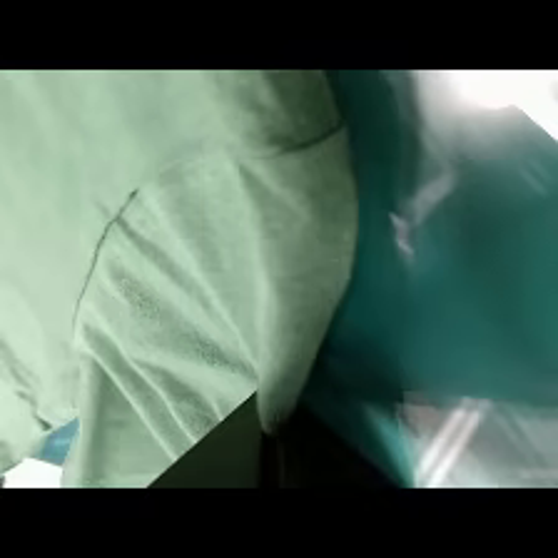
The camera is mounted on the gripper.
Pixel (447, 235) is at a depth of 0.115 m.
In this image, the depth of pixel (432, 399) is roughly 0.143 m.
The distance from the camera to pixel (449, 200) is 0.110 m.
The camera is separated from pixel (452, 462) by 0.150 m.
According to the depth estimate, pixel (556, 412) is 0.124 m from the camera.
